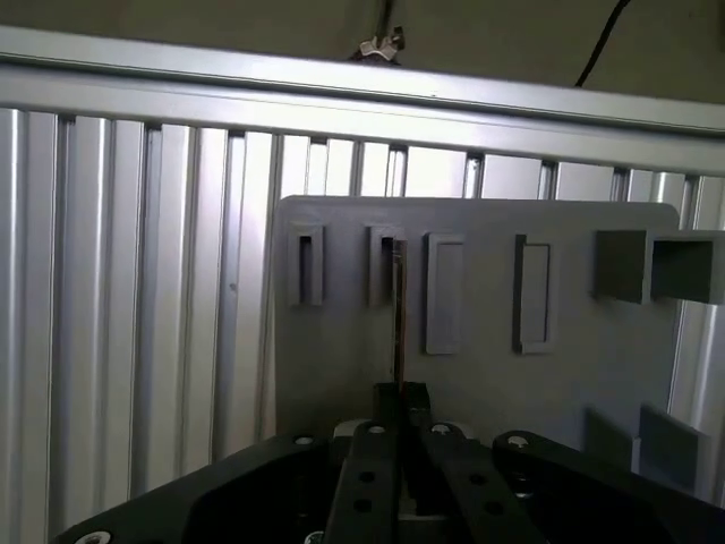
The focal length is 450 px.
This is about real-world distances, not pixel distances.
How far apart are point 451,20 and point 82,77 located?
948mm

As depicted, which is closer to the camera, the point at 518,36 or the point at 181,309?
the point at 181,309

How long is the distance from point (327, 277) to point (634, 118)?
0.177m

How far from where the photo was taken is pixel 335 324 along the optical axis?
0.216m

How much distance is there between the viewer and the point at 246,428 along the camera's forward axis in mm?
228

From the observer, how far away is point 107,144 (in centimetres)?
21.1

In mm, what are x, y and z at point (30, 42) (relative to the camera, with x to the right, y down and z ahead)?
(-151, -107, 201)

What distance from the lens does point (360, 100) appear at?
0.220m

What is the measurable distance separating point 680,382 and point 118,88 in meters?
0.326

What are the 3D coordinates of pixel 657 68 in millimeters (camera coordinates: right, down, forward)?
(676, -480, 1017)

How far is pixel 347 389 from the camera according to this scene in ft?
0.723

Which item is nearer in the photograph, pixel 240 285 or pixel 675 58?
pixel 240 285

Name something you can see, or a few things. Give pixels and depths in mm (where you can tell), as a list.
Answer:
- ram (399,299)
- fixture plate (543,397): 229 mm

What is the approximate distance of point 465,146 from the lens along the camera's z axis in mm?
223

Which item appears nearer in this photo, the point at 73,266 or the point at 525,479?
the point at 525,479

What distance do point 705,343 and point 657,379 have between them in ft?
0.121

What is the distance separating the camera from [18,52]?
201 mm

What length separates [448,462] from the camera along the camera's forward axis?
0.098 metres
